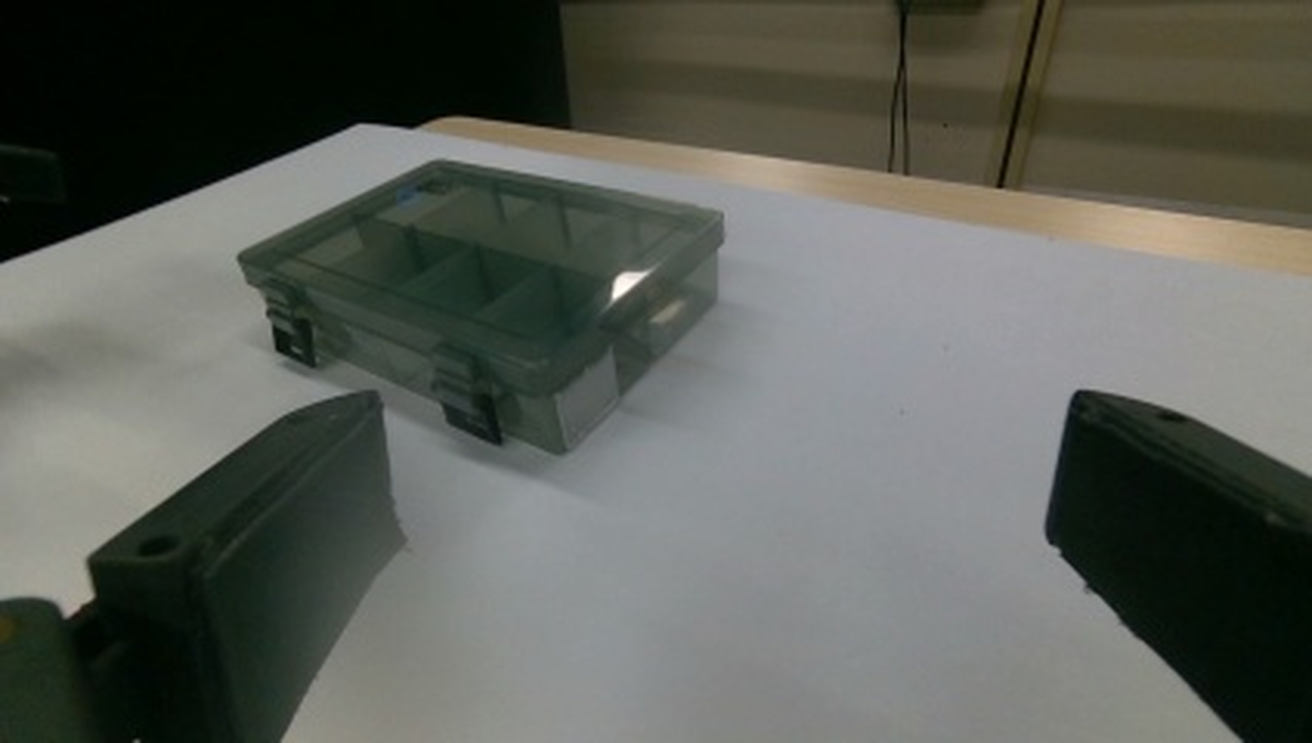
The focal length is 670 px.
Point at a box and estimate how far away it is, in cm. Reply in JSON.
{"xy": [518, 280], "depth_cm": 30.2}
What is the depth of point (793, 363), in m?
0.290
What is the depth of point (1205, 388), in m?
0.255
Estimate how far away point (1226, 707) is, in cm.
6.8
